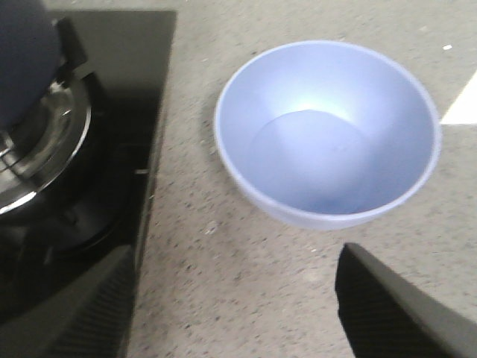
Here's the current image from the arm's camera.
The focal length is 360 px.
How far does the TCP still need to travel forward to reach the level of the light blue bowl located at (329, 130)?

0.212m.

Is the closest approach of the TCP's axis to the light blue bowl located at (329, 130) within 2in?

No.

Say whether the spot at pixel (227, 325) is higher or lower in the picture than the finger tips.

Lower.

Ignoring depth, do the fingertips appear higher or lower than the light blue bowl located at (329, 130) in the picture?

Lower.

